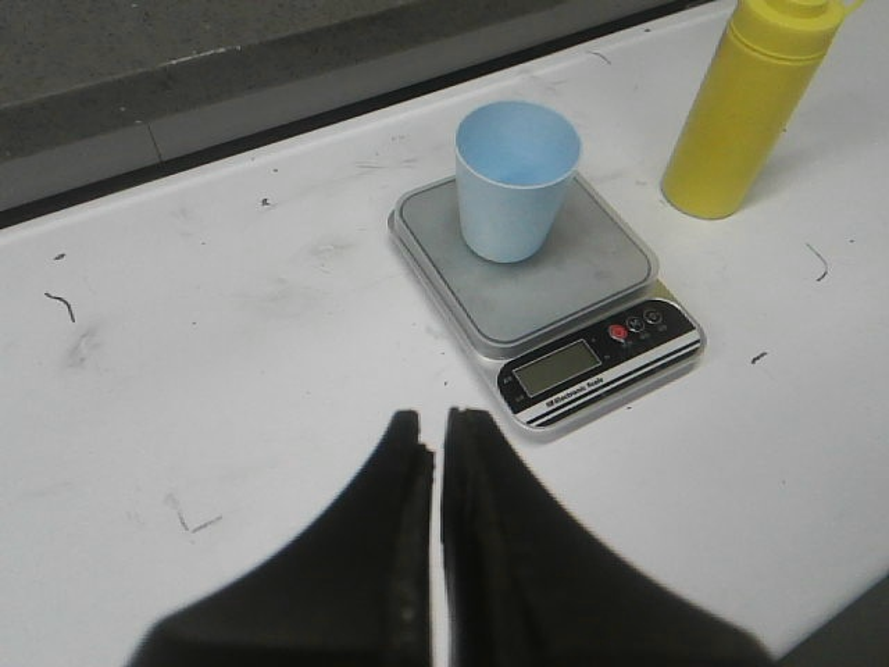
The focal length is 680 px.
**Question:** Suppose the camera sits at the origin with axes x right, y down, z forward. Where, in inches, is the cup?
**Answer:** (1.8, -3.9, 17.1)

